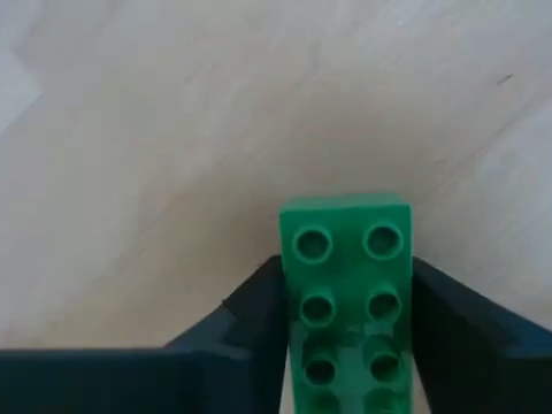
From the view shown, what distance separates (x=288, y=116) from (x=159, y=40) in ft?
0.129

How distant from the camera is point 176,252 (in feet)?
0.373

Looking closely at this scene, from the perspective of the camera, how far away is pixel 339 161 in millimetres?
107

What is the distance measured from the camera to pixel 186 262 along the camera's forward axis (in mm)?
114

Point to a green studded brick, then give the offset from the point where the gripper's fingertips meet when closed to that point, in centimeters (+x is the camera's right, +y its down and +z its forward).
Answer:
[345,292], offset (-0.2, 0.1, -1.9)

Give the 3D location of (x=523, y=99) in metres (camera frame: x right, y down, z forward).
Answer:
(0.072, -0.031, 0.101)

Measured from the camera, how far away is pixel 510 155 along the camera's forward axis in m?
0.105

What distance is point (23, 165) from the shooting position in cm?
11.0

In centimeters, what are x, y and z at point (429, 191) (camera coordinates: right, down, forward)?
(4.6, -0.5, 10.8)

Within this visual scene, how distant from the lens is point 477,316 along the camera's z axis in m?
0.066

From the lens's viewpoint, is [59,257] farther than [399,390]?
Yes

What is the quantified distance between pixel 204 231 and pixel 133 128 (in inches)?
1.37

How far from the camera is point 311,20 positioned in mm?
99

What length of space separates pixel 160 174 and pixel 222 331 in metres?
0.060

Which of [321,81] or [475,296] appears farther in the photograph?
[321,81]

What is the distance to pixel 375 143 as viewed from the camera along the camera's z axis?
0.105 m

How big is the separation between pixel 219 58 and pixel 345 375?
0.090 m
